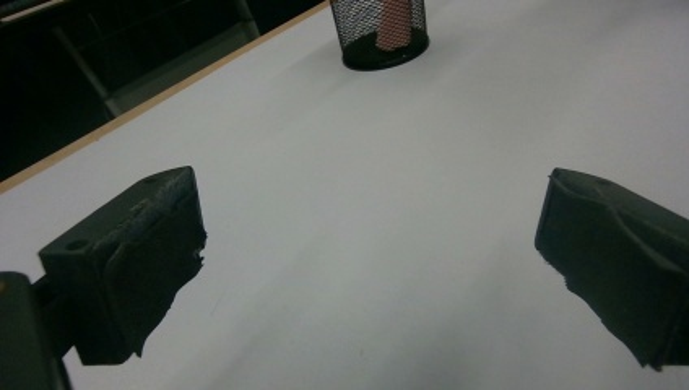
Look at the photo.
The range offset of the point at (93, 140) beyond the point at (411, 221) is 7.5 inches.
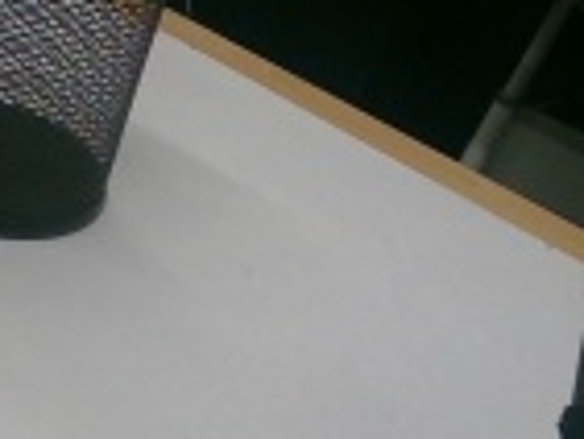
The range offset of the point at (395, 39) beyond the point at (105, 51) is 60.3 inches.
